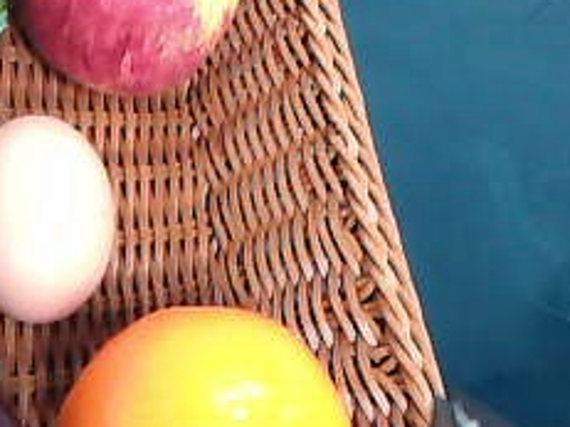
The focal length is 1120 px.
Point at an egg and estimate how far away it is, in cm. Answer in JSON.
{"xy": [38, 211], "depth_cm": 30.9}
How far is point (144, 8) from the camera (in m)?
0.33
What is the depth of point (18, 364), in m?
0.33
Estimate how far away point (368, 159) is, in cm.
34.2
